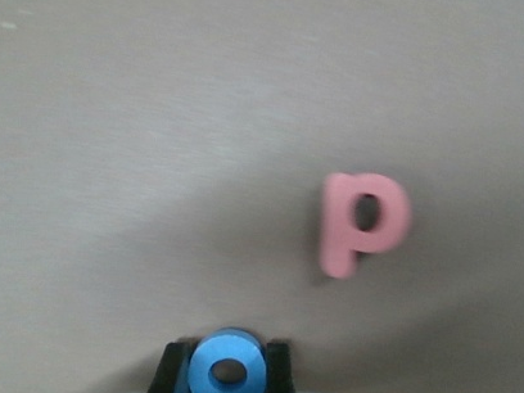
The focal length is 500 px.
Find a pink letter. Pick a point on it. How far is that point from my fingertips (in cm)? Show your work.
Where the fingertips would meet: pixel (225, 372), depth ≈ 16.4 cm
Pink letter: pixel (343, 239), depth ≈ 15.7 cm
Ahead = object depth − fingertip depth = 15.7 − 16.4 = -0.7 cm
Right of the fingertips ≈ 3.8 cm
Down from the fingertips ≈ -4.5 cm
Distance = √(ahead² + right² + down²) = √((-0.7)² + 3.8² + (-4.5)²) = 5.9 cm
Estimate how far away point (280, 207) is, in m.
0.164
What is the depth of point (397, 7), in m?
0.164
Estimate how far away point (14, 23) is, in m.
0.168
